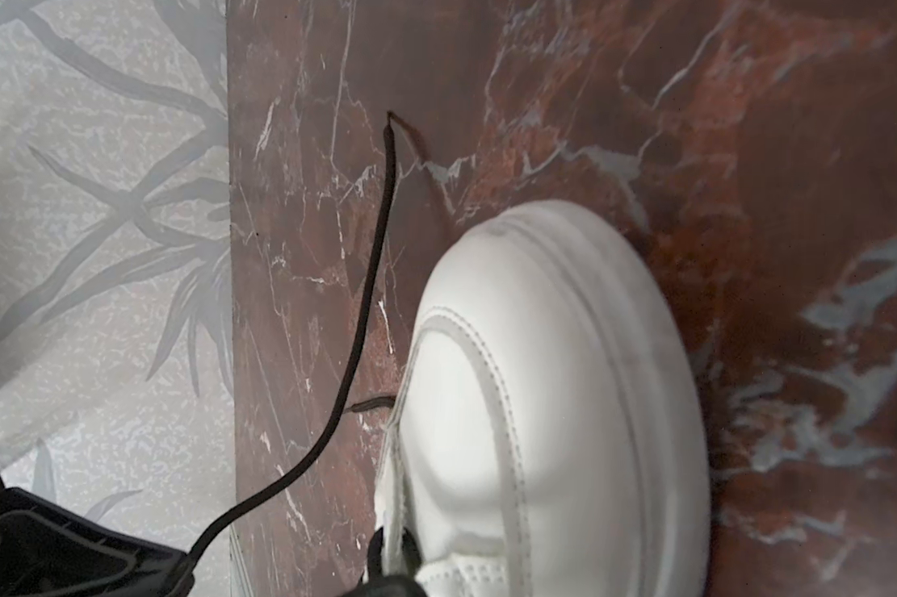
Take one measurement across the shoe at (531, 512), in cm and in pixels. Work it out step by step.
True span ≈ 7.6 cm
Opposite edges: (377, 524), (709, 500)
Span in the image = sqrt((709 - 377)^2 + (524 - 500)^2) = 333 px
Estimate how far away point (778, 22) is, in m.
0.099
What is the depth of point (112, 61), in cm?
66.4
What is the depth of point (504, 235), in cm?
11.6
